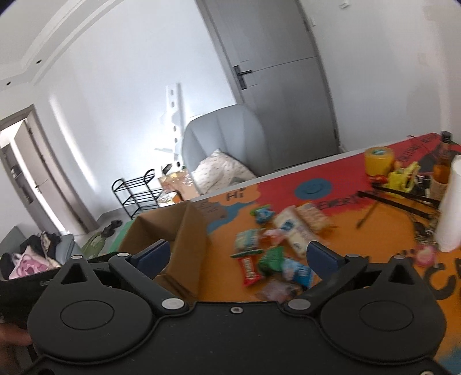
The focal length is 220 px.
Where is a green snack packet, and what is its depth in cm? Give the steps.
Location: (271, 262)
Edges: (257, 266), (283, 257)
Size in the image = sqrt((283 - 257)^2 + (266 - 257)^2) = 28 px
Physical size: about 4.4 cm
Distance = focal length * physical size / size in the image = 220 * 4.4 / 28 = 34.6 cm
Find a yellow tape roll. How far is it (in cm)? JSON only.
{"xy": [378, 158], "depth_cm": 42.0}
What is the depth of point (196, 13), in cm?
143.1
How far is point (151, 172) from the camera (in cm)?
207.1
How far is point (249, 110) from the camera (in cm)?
106.3
